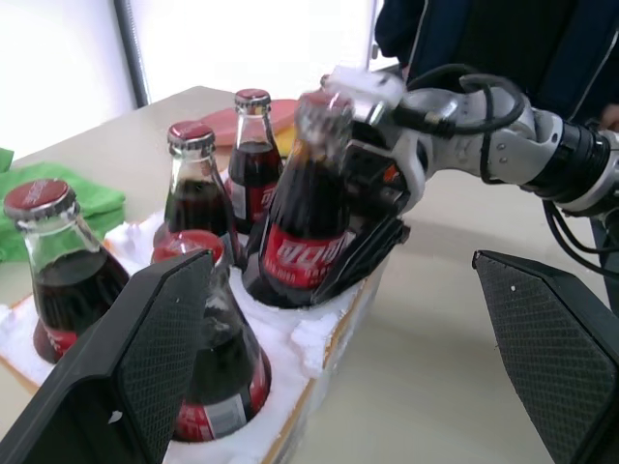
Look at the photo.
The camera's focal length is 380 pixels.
Query: As seen in the photo, which lies farther from the camera: the point at 494,159 or the point at 352,310?
Result: The point at 494,159
Query: The point at 553,372 or the point at 112,190: which one is farther away from the camera?
Result: The point at 112,190
Query: Estimate the real-world distance between the point at 220,275 and the point at 313,369.
Result: 3.4 inches
